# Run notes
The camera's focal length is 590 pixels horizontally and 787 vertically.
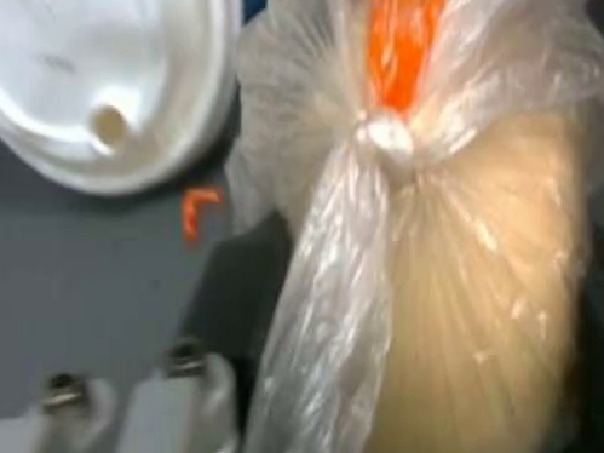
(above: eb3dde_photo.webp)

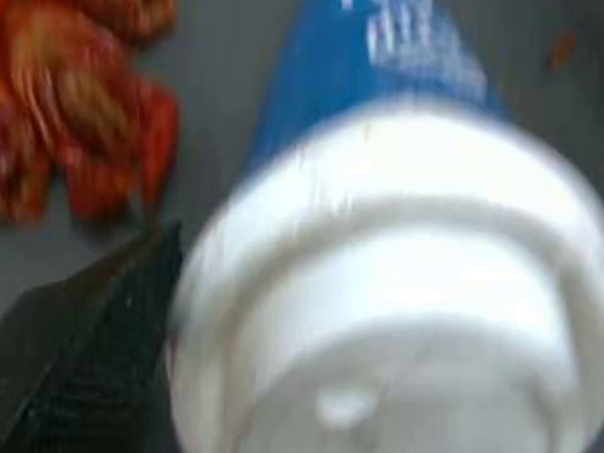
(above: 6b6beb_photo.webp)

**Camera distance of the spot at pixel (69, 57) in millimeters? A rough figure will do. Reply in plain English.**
About 253 millimetres.

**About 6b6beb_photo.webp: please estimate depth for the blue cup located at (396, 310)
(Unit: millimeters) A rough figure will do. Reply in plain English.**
Close to 95 millimetres.

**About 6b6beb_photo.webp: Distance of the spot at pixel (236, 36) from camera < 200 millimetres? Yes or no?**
No

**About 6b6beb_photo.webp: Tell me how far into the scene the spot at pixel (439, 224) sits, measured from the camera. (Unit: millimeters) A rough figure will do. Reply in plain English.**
101 millimetres, roughly.

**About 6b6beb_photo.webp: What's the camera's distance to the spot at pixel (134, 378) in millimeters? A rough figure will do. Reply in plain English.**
106 millimetres or so.

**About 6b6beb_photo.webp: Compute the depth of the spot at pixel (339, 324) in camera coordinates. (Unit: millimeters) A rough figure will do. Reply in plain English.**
Depth: 97 millimetres.

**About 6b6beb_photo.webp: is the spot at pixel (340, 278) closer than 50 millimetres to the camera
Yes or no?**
No

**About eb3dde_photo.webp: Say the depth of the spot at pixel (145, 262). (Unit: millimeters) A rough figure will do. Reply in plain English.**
Roughly 193 millimetres from the viewpoint.

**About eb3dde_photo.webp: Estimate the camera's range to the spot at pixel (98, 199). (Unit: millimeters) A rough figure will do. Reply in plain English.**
222 millimetres.

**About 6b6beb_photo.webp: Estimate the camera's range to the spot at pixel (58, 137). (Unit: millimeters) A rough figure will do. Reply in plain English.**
Around 234 millimetres.

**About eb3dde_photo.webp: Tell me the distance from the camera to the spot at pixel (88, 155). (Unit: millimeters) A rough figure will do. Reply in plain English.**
That's 182 millimetres.

